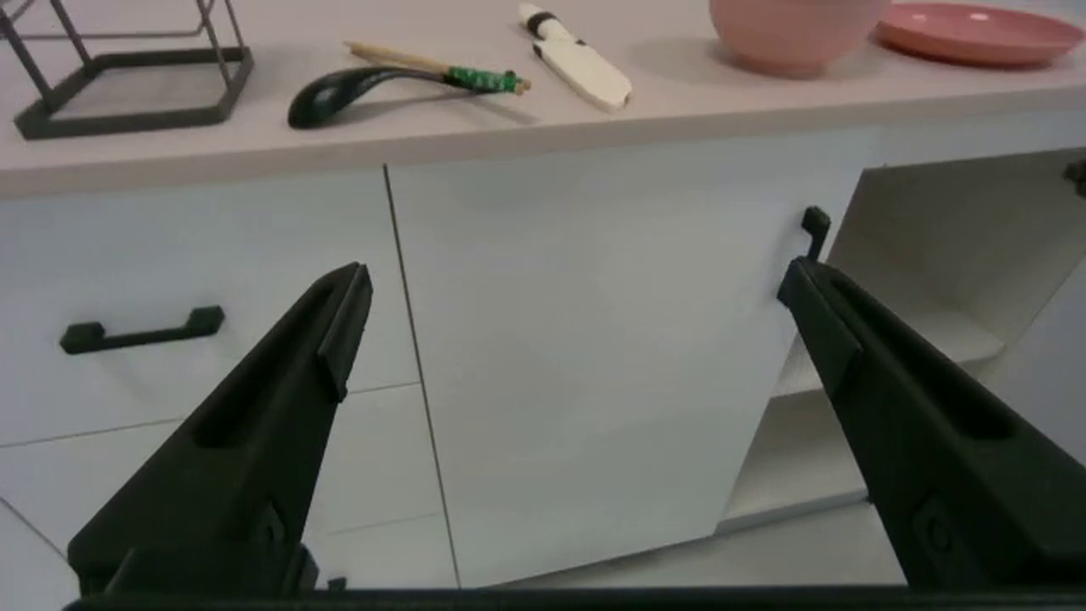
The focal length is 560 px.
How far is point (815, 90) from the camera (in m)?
0.433
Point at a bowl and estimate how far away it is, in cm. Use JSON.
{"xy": [786, 36], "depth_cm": 42.7}
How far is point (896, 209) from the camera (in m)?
0.875
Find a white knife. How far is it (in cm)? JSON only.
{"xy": [586, 70], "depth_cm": 43.6}
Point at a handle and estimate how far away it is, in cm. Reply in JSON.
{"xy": [85, 338], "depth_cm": 40.0}
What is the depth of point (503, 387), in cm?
53.5
